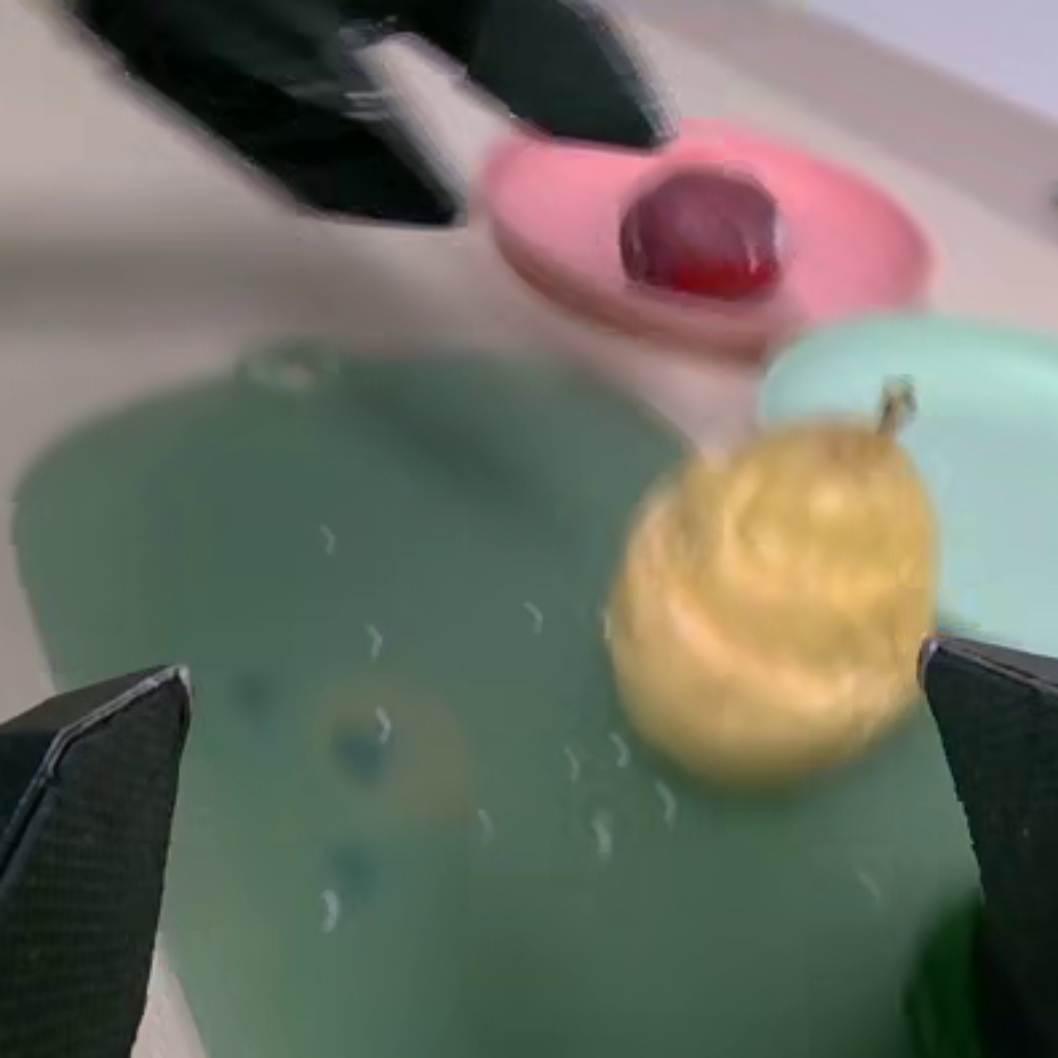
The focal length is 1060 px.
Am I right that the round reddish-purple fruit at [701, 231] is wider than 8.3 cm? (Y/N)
N.

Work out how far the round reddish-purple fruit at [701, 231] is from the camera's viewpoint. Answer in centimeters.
It's roughly 38.6 cm from the lens.

